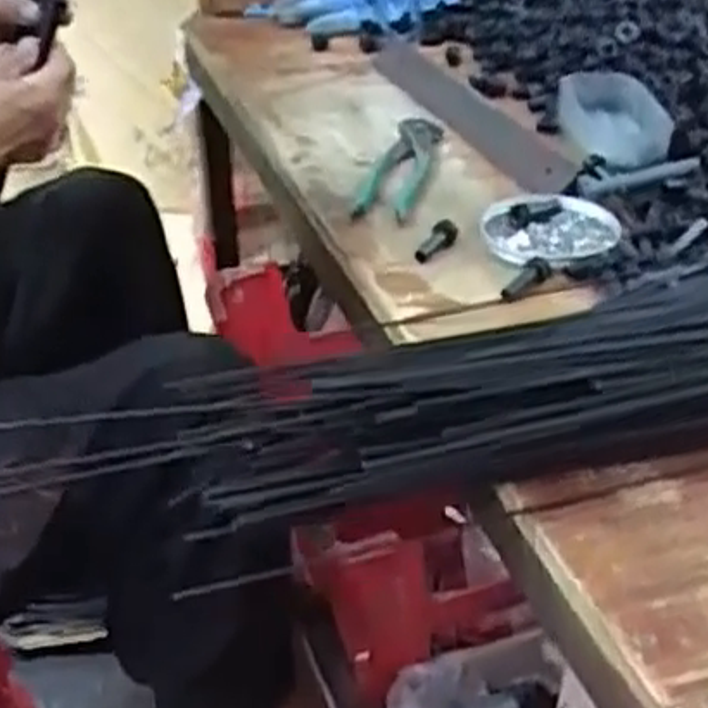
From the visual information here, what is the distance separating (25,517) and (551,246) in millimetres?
385

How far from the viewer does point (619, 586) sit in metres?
0.491

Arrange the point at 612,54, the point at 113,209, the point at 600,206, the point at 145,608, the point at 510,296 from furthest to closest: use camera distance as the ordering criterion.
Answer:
the point at 113,209 > the point at 612,54 > the point at 145,608 > the point at 600,206 > the point at 510,296

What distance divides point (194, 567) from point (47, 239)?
47.1 centimetres

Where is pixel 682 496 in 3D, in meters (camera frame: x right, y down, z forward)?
(0.158, 0.069, 0.543)

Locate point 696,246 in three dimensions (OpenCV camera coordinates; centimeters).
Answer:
(21.4, -6.7, 70.4)

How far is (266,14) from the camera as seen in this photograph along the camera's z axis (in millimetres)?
1166

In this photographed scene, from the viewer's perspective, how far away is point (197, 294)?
1977 mm

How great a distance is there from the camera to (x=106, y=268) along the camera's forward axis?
1.191 meters

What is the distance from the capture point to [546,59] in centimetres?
97.0

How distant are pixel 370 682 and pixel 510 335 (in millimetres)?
648

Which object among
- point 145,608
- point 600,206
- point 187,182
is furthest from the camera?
point 187,182

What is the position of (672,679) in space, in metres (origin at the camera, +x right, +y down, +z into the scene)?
(0.127, 0.129, 0.449)

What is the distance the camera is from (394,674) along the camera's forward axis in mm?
1103

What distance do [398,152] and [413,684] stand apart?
1.689ft

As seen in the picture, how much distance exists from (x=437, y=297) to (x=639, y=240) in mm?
147

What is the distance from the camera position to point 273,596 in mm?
837

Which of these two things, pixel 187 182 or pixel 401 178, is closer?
pixel 401 178

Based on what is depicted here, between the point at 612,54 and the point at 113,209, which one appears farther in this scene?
the point at 113,209

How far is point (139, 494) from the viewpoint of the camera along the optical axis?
78.5 cm

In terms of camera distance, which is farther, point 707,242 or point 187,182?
point 187,182

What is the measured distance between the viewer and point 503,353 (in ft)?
1.849

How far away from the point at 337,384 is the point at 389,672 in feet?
2.092
